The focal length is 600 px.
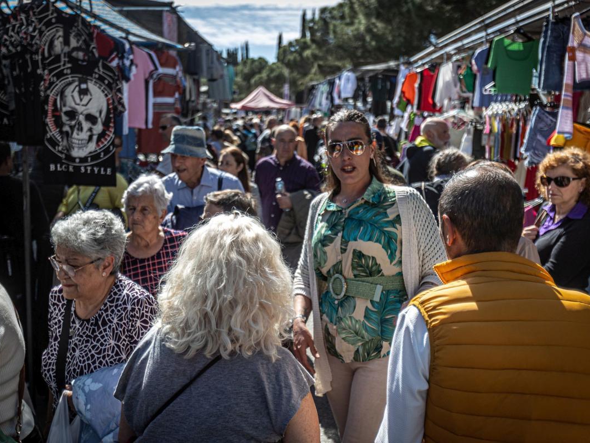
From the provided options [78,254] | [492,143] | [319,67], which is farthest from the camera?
[319,67]

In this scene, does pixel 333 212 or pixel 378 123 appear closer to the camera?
pixel 333 212

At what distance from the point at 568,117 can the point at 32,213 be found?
4596 mm

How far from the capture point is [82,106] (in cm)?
431

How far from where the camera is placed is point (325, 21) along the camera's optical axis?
196 feet

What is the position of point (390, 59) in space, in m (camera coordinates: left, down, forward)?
(-4.93, -8.37, 30.89)

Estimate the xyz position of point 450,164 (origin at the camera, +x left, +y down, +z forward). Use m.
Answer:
(-1.21, -0.44, 4.61)

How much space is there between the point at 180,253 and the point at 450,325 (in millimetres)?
1020

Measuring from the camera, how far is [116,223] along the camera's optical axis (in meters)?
3.01

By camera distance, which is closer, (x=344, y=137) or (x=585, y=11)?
(x=344, y=137)

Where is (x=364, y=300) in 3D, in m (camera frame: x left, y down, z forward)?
(-0.33, 0.38, 2.83)

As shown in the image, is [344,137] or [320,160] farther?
[320,160]

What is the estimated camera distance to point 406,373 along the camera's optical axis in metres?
1.68

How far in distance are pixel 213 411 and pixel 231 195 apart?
2182mm

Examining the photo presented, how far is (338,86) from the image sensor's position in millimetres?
18016

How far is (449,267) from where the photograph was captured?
1753mm

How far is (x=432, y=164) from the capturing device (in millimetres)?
4787

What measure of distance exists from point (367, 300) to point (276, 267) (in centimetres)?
88

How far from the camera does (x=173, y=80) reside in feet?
30.6

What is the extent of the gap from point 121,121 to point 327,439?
14.4ft

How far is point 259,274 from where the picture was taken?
2.00m

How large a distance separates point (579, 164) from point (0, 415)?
140 inches

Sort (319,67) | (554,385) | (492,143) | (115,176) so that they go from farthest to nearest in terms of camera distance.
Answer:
(319,67) → (492,143) → (115,176) → (554,385)
